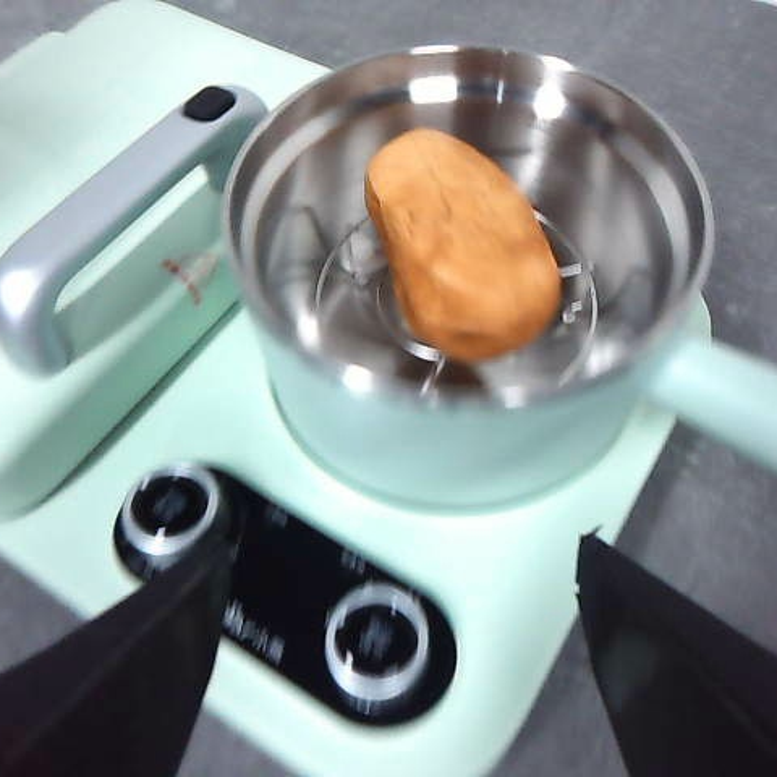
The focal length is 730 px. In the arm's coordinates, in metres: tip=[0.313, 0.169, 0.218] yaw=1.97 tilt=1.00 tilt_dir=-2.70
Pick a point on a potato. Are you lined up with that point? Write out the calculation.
Potato: pixel (476, 282)
Spot straight below the gripper: (430, 733)
Error right in the picture ≈ 0.019 m
Error up in the picture ≈ 0.115 m
Picture right, in the arm's axes = (cos(yaw), sin(yaw)) = (cos(1.97), sin(1.97)) = (-0.389, 0.921)
Picture up, in the arm's axes = (-sin(yaw), cos(yaw)) = (-0.921, -0.389)
Move = error right × picture right + error up × picture up = 0.019 × (-0.389, 0.921) + 0.115 × (-0.921, -0.389) = (-0.113, -0.027) m
New position = tip + move = (0.313, 0.169) + (-0.113, -0.027) = (0.200, 0.142) m
Distance to move = √((-0.113)² + (-0.027)²) = 0.116 m
Lined up (within 0.02 m)? 0.116 ≥ 0.02, so no
